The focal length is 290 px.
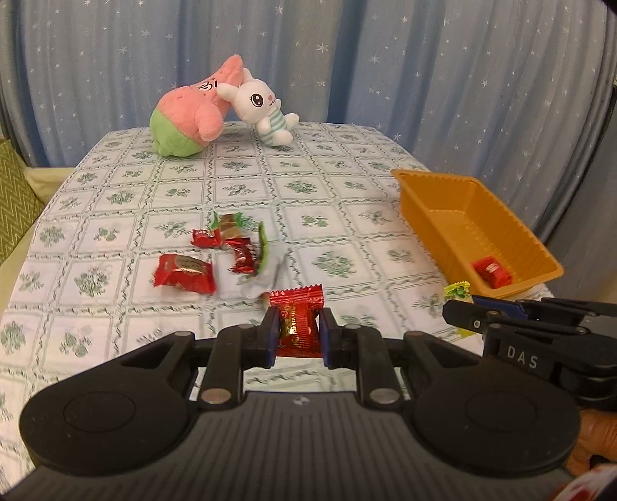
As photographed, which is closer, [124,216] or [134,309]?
[134,309]

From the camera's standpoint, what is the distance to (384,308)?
0.998 feet

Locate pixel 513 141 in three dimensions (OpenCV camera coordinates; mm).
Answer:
(858, -414, 877)

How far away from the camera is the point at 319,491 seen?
3.5 cm

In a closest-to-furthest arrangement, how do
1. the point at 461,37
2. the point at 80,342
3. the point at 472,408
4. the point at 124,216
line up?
the point at 472,408
the point at 80,342
the point at 124,216
the point at 461,37

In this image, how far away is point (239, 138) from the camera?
611mm

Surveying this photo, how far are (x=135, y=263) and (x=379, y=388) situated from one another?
32.4 centimetres

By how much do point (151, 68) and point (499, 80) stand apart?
1104 mm

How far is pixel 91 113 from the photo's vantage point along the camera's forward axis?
29.59 inches

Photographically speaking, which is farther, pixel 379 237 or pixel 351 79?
pixel 351 79

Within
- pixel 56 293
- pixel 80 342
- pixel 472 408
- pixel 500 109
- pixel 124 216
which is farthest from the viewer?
pixel 500 109

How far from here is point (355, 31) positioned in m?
0.67

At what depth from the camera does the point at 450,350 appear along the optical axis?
0.261ft

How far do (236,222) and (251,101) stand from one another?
278mm

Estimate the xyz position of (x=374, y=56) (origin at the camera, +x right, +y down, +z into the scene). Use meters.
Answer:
(0.215, -0.552, 0.697)

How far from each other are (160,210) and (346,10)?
0.75m

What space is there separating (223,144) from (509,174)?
112.2 cm

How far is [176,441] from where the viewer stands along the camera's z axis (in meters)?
0.04

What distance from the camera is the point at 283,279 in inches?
12.60

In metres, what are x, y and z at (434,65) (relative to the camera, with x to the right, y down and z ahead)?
(0.421, -0.565, 0.711)

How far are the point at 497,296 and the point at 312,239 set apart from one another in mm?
240

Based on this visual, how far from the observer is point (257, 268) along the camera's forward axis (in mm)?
299

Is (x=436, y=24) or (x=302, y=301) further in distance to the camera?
(x=436, y=24)
